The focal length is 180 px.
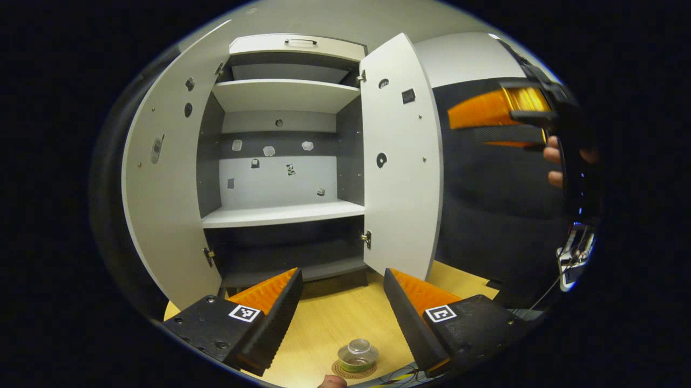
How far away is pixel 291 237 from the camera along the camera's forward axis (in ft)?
2.206

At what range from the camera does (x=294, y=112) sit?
62.8cm

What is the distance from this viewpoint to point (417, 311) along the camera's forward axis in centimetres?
7.0

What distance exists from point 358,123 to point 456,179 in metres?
0.701

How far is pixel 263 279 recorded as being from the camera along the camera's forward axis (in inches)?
15.63

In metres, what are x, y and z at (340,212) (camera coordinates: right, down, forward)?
(-0.010, 0.049, 0.472)

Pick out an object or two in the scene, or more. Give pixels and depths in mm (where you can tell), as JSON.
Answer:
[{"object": "coaster", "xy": [359, 375]}, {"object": "wooden table", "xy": [334, 318], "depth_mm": 394}, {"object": "cabinet", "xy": [285, 161], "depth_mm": 642}]

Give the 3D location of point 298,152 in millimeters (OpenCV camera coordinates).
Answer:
(-186, -202, 657)

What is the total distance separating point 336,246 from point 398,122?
0.537m

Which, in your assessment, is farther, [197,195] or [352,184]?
[352,184]

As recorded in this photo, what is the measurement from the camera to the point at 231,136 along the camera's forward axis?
533 millimetres

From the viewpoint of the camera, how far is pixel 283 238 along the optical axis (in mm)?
659

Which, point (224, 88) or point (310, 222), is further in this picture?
point (310, 222)

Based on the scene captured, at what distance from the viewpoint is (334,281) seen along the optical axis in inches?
23.58

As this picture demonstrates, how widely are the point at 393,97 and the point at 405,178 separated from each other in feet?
0.734

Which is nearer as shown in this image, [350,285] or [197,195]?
[197,195]

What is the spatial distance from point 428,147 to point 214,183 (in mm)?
634

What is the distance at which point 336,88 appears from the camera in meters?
0.447
